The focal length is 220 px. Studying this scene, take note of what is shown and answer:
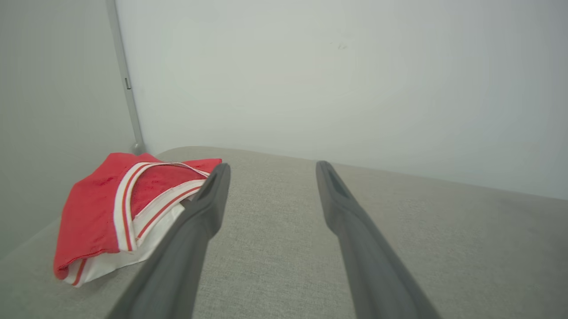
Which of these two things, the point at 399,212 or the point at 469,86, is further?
the point at 469,86

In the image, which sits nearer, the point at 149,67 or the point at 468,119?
the point at 468,119

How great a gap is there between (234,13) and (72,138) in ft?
1.808

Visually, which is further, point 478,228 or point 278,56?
point 278,56

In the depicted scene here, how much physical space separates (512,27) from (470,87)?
0.525 feet

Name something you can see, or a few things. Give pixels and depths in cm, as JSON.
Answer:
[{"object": "pale wall", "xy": [337, 79], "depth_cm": 59.6}]

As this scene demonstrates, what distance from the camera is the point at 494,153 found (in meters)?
0.599

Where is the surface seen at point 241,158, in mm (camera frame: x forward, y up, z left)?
(488, -12, 92)

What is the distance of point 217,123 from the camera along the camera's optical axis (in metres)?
0.715

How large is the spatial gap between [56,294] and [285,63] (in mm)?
609

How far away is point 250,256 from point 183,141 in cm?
63.0

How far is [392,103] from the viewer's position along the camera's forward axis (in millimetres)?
594

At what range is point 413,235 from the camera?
294 mm

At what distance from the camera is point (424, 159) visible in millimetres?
639

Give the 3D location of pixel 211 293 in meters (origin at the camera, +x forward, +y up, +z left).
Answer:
(0.212, -0.140, 0.070)

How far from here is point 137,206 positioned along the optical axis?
0.840 ft

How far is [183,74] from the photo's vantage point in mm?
667

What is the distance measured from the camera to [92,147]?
62.4 cm
